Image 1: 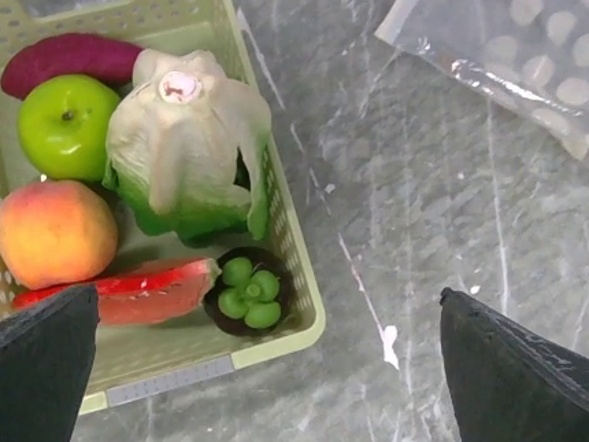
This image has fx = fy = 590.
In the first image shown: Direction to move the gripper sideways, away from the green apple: right.
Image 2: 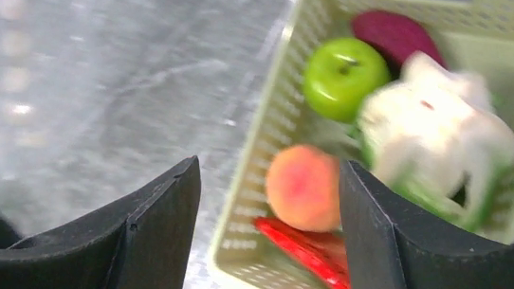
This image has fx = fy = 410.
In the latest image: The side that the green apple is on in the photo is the right.
